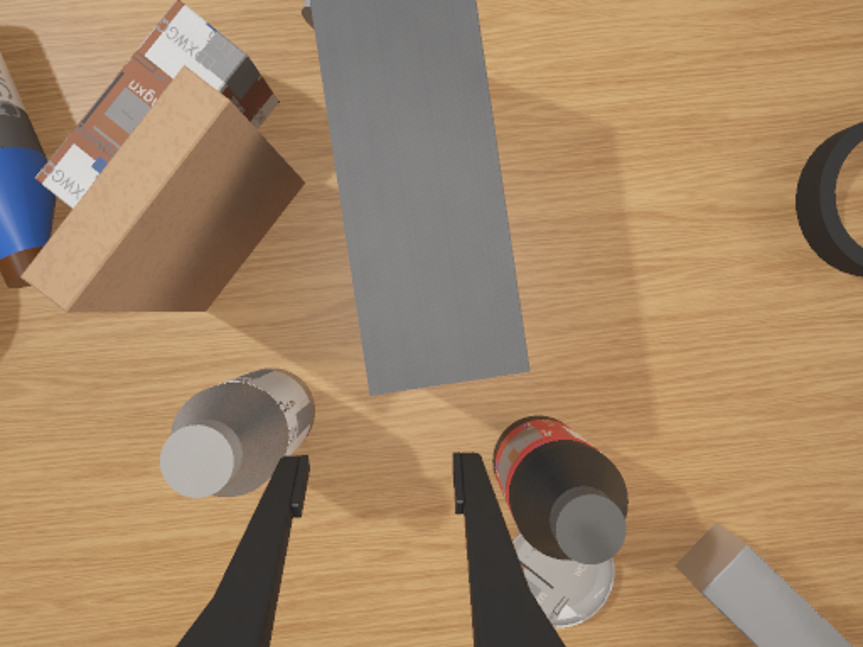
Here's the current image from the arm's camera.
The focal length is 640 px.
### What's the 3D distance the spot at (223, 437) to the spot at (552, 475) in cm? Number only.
14.7

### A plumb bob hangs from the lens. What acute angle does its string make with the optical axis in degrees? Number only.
1

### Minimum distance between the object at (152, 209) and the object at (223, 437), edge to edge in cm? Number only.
4.6

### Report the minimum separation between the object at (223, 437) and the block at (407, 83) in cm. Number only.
4.8

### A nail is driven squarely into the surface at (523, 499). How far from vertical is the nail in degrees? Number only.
59

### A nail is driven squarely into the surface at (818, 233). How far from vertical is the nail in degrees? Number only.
89

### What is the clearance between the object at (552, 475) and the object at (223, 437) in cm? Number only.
11.2

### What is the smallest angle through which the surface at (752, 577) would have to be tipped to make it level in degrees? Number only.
0

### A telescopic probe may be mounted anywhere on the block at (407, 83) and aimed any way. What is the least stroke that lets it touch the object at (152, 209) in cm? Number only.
3.2

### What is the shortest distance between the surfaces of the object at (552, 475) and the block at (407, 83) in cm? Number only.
4.4

